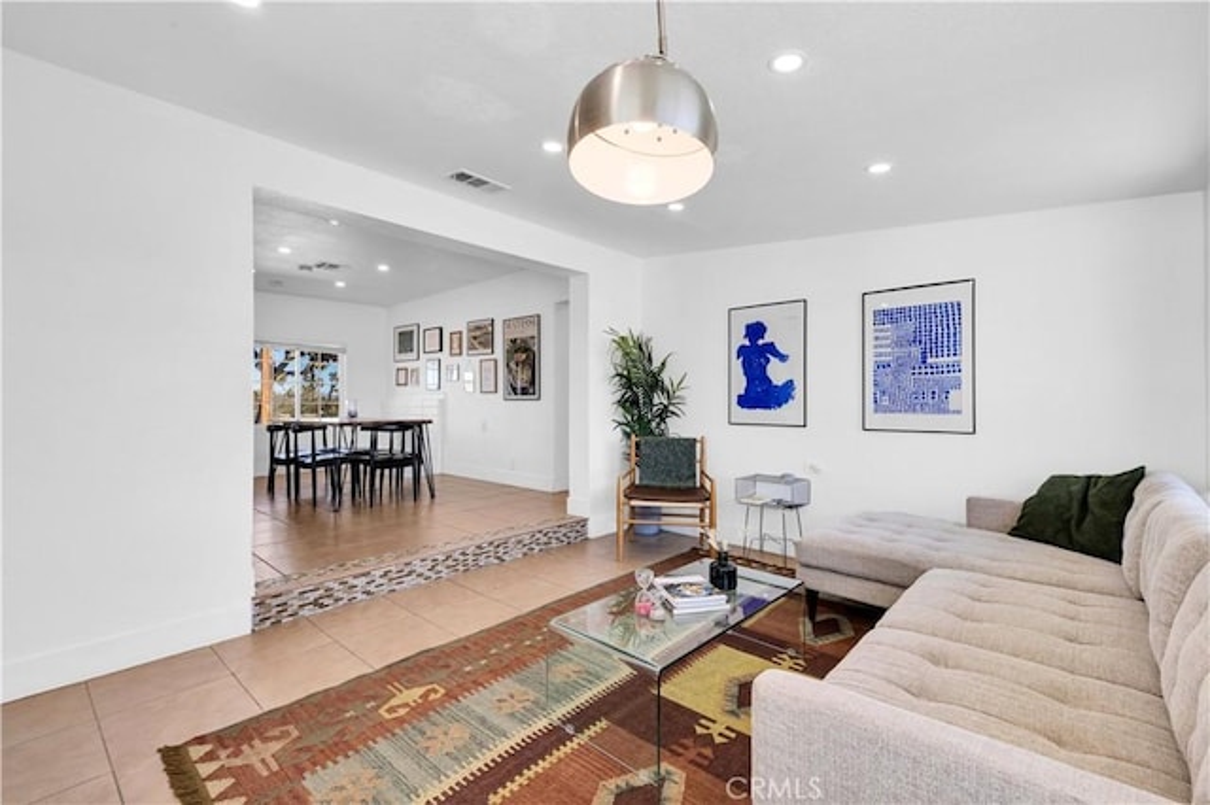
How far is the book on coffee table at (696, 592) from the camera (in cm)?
243.2
